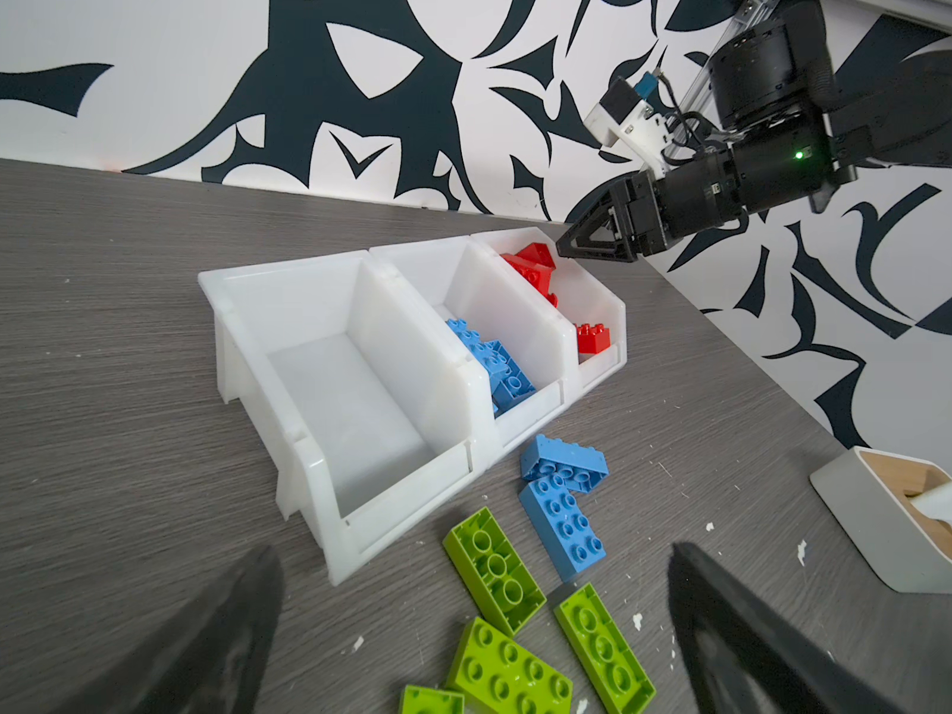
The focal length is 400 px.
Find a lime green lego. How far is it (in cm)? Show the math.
Location: (509, 598)
Edge pixels: (470, 590), (519, 558)
Size in pixels = sqrt((519 - 470)**2 + (590 - 558)**2) = 59 px
True size ~ 3.7 cm
Depth = focal length * true size / size in pixels = 400 * 3.7 / 59 = 25.1 cm
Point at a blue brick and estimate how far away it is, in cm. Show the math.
Location: (572, 544)
Edge pixels: (539, 537), (582, 514)
Size in pixels = sqrt((582 - 539)**2 + (537 - 514)**2) = 49 px
True size ~ 3.5 cm
Depth = focal length * true size / size in pixels = 400 * 3.5 / 49 = 28.6 cm
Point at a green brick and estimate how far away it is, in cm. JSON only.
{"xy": [624, 688], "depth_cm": 24.2}
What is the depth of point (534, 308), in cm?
36.5
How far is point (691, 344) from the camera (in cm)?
61.7
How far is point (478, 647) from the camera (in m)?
0.219
